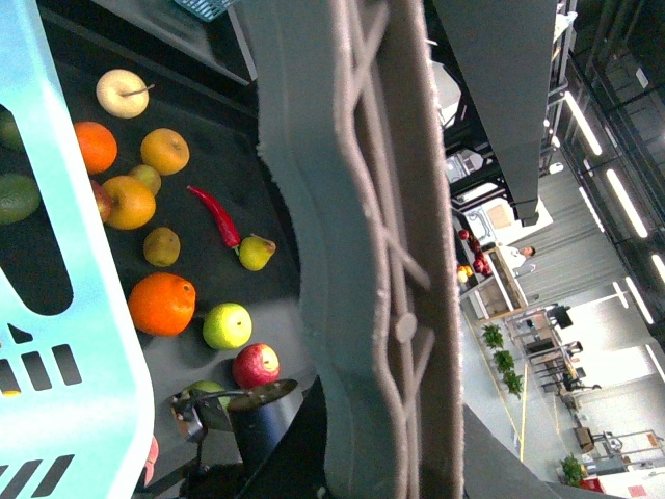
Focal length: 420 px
What's the distance from my viewpoint to point (132, 189) (cm)? Tell me briefly.

59.9 centimeters or so.

Work out which of point (213, 453) and point (179, 282) is closer to the camera. Tell me briefly.

Point (213, 453), it seems.

Along the viewing direction, how far away is point (519, 436) (cm)? Tell me briefly.

Around 6.9 centimeters.

Compare point (33, 462) with point (503, 441): which one is closer to the camera? Tell me briefly.

That's point (503, 441).

